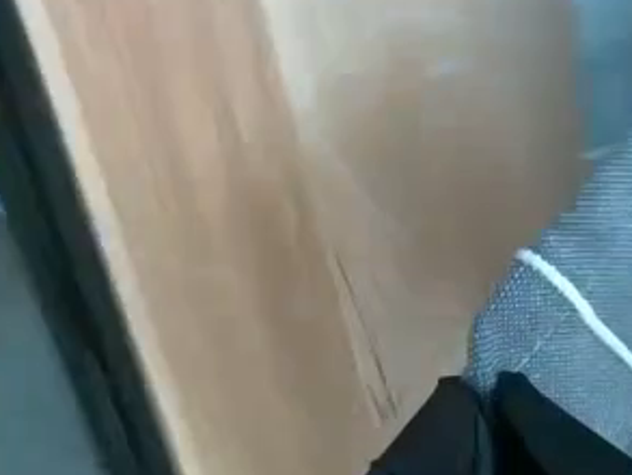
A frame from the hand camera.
In the real scene, the point at [495, 206] and the point at [214, 197] are separated by six centimetres, point to point.
Between the point at [495, 206] and the point at [238, 465], the lens is nearest to the point at [495, 206].
The camera's distance to the point at [505, 109] comes out to fifteen centimetres.
The photo places the point at [214, 197] at a depth of seventeen centimetres.
Looking through the camera, the point at [346, 344] is about seventeen centimetres away.
